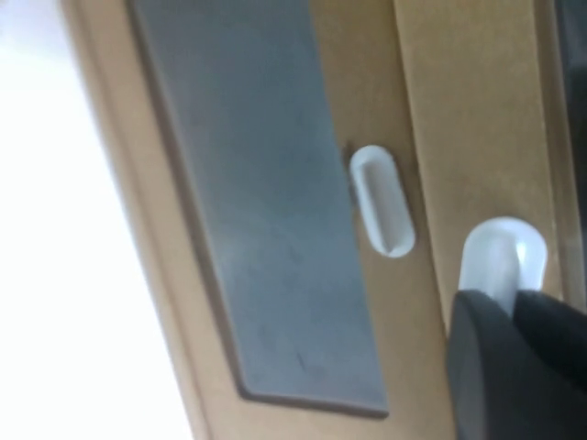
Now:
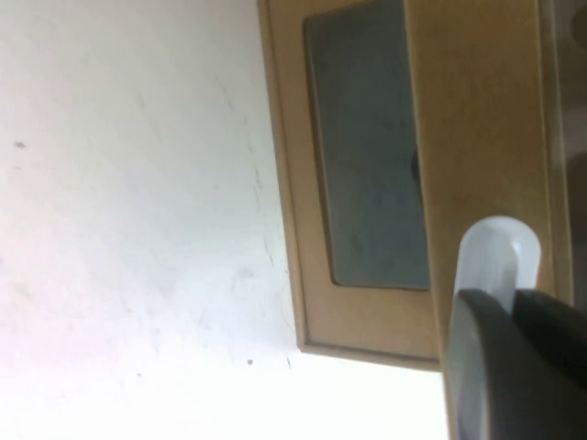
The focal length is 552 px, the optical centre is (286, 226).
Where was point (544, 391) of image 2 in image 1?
on the gripper
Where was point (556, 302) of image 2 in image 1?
on the gripper
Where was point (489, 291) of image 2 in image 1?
moved
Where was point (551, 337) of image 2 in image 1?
on the gripper
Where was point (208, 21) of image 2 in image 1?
out of view
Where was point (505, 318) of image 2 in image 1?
on the gripper
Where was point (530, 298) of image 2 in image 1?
on the gripper
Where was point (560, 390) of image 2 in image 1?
on the gripper
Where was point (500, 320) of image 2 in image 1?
on the gripper
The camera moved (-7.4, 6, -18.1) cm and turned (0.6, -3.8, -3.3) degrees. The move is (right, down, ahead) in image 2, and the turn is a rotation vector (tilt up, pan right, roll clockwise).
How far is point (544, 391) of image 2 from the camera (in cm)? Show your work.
Match in image 1: it moves with the camera, so can't triangulate
Estimated depth ≈ 7.2 cm
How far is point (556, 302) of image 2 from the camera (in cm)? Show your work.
Match in image 1: it moves with the camera, so can't triangulate
Estimated depth ≈ 10.7 cm
